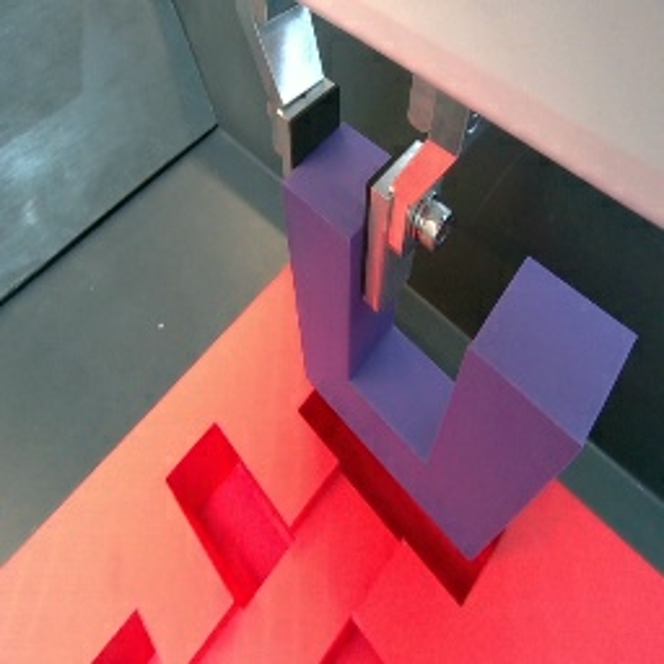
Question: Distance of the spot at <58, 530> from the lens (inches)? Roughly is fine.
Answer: It's about 8 inches away.

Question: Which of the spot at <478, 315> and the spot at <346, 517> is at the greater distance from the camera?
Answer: That's the spot at <478, 315>.

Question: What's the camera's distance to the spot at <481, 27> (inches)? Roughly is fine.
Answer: Looks like 3 inches.

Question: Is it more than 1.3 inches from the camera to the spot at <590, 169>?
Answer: yes

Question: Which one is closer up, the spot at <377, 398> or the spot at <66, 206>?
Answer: It's the spot at <377, 398>.

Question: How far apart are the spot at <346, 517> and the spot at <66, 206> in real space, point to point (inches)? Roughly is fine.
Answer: I'd say 13 inches.

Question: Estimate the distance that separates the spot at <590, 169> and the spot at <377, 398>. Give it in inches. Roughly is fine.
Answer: Somewhere around 5 inches.

